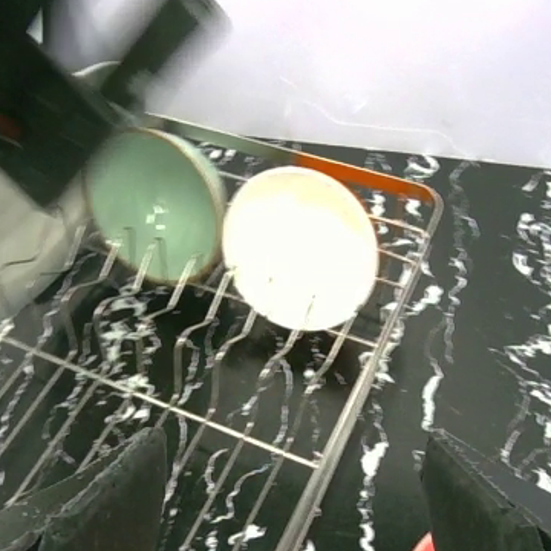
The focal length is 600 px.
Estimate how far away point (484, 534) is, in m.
0.100
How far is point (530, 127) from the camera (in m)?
0.566
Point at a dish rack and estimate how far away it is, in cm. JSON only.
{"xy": [114, 352], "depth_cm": 48.5}
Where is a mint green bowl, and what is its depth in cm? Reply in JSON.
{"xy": [155, 190], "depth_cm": 45.4}
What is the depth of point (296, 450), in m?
0.432
